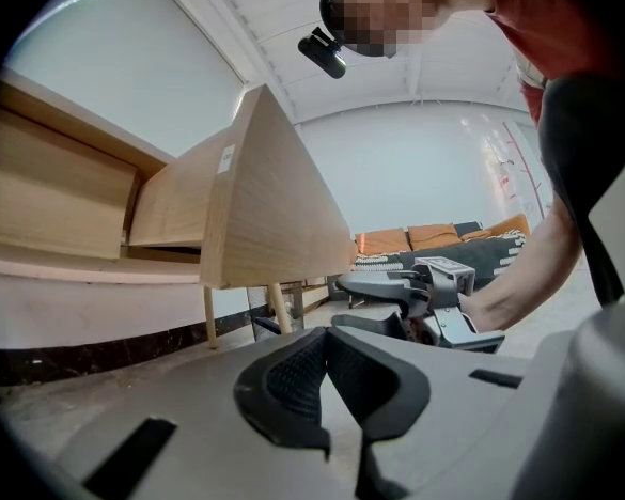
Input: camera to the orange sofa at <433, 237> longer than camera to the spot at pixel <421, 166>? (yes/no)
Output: no
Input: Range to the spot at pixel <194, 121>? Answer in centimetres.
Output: 90.7
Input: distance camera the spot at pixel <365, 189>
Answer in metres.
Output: 1.809
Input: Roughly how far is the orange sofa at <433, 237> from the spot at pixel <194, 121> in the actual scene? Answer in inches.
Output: 89.4
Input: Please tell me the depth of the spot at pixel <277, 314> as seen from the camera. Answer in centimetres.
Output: 49.1
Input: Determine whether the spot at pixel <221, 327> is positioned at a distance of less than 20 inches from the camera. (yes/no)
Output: no
